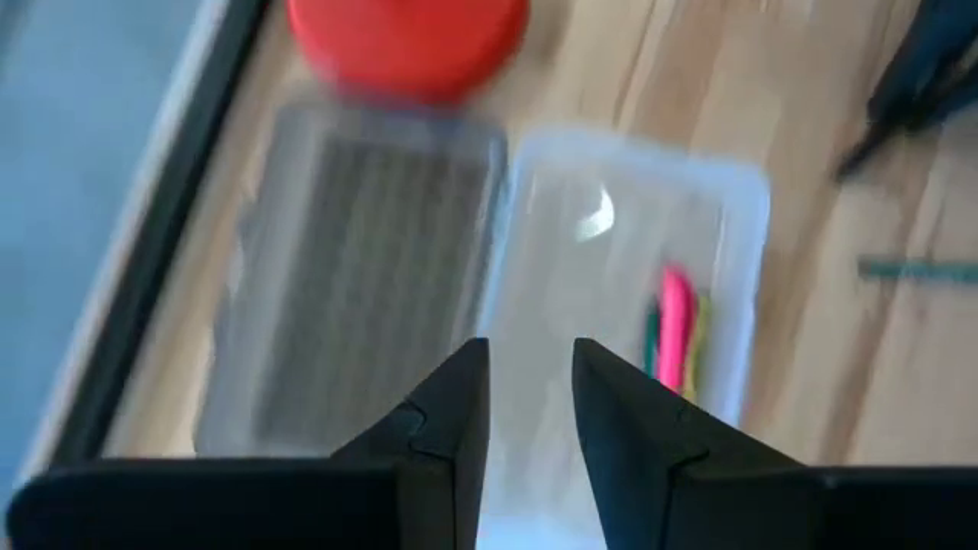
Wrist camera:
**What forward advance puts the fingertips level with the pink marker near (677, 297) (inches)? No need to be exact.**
6 inches

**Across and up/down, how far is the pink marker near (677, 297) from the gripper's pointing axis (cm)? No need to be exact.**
right by 9 centimeters, down by 5 centimeters

